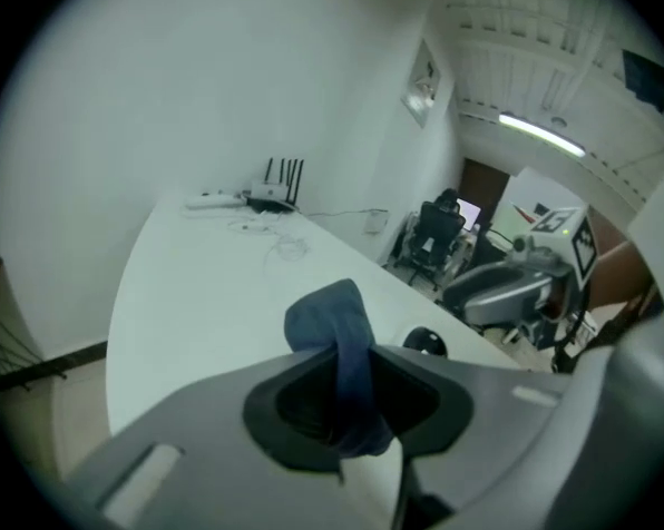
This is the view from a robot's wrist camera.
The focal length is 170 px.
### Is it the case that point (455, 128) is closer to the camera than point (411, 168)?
Nope.

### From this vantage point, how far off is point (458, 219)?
About 1.34 m.

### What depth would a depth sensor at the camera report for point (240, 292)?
About 0.28 m.

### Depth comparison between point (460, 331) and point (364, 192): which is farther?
Point (364, 192).

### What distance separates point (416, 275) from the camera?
About 1.94 m.

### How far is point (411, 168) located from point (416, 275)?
About 1.25 m.

